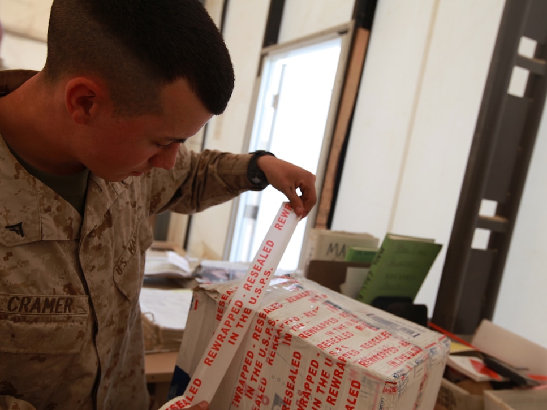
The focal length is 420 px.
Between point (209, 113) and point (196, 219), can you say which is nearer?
point (209, 113)

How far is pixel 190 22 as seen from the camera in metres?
0.61

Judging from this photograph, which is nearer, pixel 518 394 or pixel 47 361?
pixel 47 361

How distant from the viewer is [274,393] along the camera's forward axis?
0.65m

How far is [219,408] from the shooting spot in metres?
0.72

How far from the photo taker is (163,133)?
655mm

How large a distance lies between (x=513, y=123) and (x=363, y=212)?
2.76ft

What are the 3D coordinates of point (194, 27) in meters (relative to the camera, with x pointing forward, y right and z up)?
(0.61, -0.11, 0.26)

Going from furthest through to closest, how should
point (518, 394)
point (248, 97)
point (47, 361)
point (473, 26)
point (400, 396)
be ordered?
point (248, 97) → point (473, 26) → point (518, 394) → point (47, 361) → point (400, 396)

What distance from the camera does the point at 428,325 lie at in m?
1.21

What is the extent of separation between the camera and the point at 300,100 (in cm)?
283

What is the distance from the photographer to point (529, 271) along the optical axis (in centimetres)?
141

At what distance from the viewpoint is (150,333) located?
4.02ft

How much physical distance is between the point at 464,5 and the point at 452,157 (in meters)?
0.58

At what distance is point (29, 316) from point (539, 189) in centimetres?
149

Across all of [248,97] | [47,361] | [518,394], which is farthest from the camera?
[248,97]

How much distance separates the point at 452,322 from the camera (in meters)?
1.26

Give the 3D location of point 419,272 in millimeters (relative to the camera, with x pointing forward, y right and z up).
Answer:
(1225, 422, -196)

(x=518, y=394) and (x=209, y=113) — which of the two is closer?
(x=209, y=113)

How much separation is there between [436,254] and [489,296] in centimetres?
27

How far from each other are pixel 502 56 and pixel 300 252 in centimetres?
144

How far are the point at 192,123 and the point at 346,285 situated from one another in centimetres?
71

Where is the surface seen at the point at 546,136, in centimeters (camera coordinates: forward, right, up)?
(139, 89, 23)
